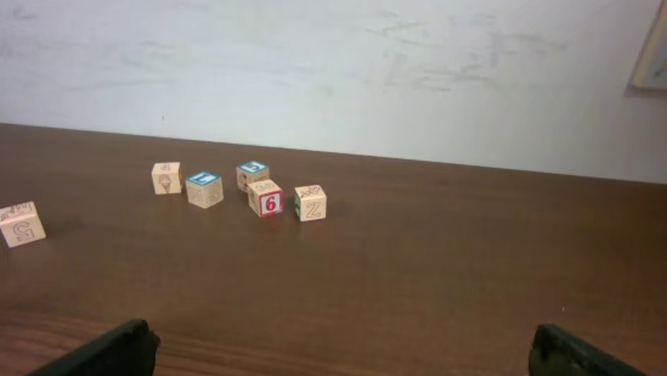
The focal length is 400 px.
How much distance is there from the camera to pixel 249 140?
2.132 feet

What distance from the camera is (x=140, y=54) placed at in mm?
603

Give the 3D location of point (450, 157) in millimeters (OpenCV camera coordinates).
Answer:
(185, -48, 624)

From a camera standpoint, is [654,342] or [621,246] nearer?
[654,342]

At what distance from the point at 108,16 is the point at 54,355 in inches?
19.39

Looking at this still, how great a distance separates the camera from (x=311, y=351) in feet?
0.97

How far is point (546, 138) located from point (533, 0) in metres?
0.20

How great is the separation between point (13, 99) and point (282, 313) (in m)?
0.65

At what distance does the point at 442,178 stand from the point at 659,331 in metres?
0.31

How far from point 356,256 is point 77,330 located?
0.25 m

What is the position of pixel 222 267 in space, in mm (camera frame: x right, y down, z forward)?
(-106, 76, 378)

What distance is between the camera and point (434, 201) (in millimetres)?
515

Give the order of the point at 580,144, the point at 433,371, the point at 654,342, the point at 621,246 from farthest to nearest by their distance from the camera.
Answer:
the point at 580,144 → the point at 621,246 → the point at 654,342 → the point at 433,371

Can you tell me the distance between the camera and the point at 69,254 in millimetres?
382

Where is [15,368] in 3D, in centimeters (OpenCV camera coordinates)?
(-22.1, 12.5, 27.2)

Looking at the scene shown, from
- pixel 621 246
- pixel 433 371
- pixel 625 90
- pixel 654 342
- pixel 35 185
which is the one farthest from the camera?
pixel 625 90

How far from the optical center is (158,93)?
0.63 metres

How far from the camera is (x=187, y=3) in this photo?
1.837 ft

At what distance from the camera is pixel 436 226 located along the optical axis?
1.510 feet

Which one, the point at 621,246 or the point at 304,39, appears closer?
the point at 621,246

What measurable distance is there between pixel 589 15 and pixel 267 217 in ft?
1.60

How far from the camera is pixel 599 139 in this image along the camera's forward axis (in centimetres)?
58.1

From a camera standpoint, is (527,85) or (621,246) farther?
(527,85)
